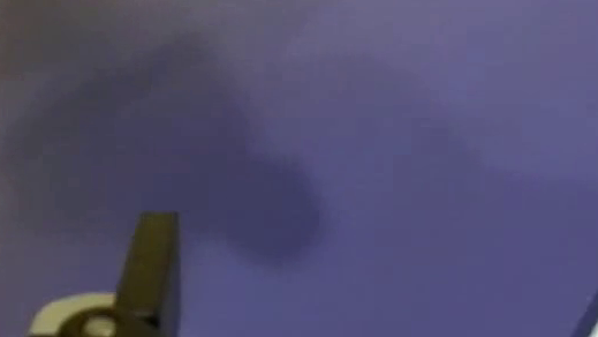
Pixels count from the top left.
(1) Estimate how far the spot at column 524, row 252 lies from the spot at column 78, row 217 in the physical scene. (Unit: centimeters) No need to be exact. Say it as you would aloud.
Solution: Thirty-six centimetres
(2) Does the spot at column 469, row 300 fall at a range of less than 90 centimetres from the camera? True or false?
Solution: True
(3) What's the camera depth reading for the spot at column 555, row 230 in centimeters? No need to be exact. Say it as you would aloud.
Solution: Thirty-seven centimetres
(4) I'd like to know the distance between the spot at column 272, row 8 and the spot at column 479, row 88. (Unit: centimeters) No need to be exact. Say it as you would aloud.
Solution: Twenty-three centimetres
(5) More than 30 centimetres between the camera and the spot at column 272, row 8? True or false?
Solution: True
